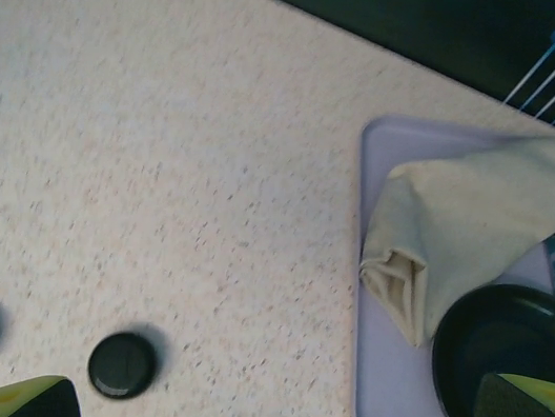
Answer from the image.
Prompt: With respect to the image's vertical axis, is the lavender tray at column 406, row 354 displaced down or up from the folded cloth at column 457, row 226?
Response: down

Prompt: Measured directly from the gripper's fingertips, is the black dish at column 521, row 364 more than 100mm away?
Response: yes

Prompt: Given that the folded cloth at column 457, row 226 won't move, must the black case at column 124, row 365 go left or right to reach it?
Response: right

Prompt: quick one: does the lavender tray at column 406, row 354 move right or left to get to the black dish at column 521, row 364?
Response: right

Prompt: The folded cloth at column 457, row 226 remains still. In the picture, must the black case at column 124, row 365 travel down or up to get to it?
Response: up

